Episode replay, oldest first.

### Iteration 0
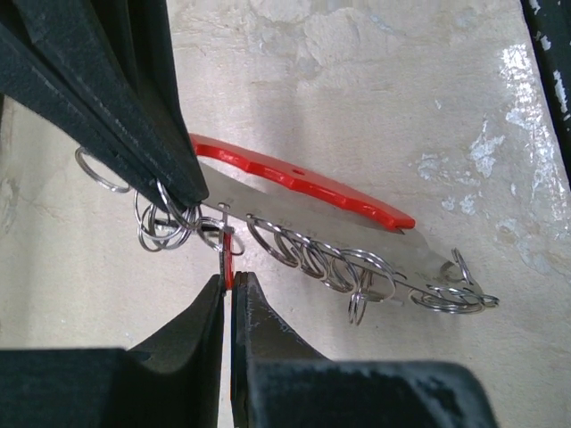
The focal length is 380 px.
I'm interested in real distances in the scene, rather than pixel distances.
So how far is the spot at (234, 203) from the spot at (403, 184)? ~9.6 centimetres

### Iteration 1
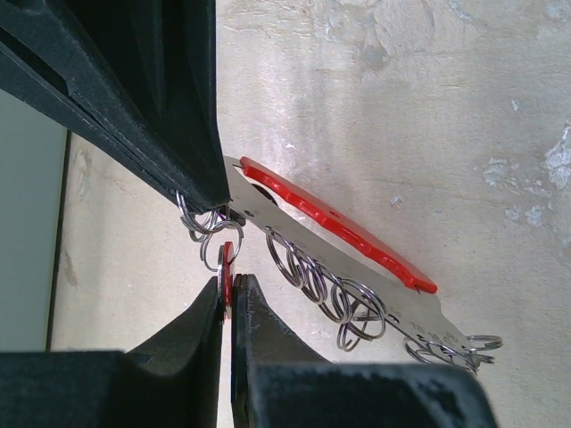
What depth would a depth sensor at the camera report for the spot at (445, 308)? ~18.8 centimetres

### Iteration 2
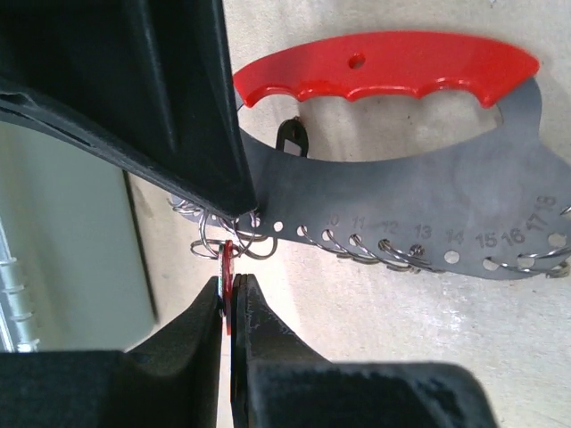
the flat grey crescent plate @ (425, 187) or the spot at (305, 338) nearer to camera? The flat grey crescent plate @ (425, 187)
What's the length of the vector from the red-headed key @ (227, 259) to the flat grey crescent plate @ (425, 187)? ~7.5 centimetres
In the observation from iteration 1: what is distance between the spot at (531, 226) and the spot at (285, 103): ~14.3 centimetres
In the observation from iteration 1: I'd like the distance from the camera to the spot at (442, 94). ~19.7 centimetres
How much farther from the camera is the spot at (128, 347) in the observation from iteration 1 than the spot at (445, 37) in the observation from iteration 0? 8.3 centimetres
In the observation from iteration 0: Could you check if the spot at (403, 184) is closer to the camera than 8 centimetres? Nope
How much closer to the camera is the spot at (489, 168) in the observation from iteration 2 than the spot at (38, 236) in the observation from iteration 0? 13.5 centimetres
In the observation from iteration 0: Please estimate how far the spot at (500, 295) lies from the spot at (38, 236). ~29.4 centimetres
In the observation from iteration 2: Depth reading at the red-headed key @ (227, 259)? ~13.1 centimetres
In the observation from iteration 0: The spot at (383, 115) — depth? ~20.1 centimetres
